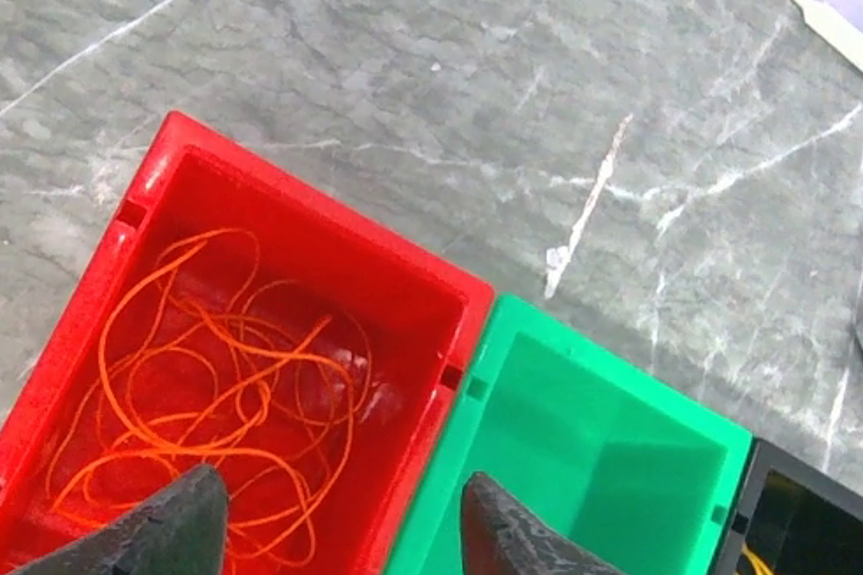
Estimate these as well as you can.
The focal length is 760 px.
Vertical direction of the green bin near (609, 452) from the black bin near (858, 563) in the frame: up
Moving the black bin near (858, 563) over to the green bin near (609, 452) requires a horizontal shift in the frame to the left.
